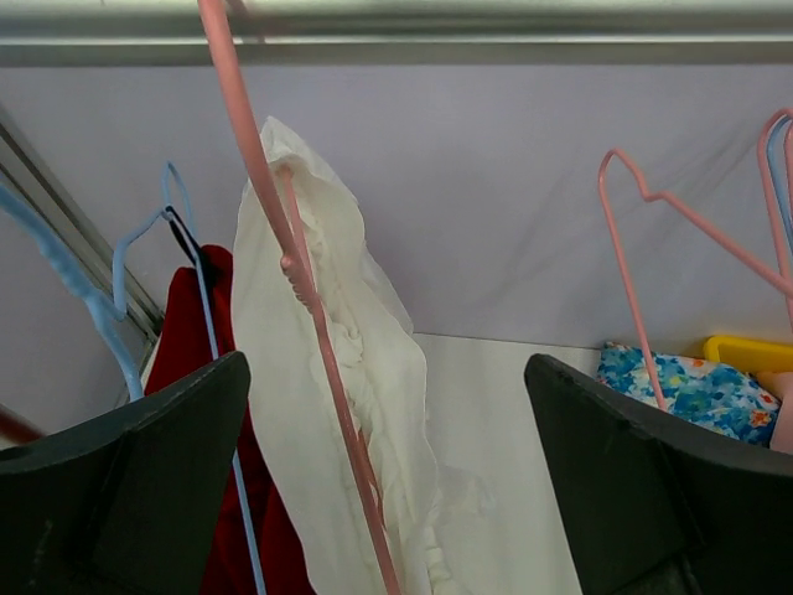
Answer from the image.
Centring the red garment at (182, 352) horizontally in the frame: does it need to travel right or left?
Right.

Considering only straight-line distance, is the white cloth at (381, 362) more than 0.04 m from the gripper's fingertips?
Yes.

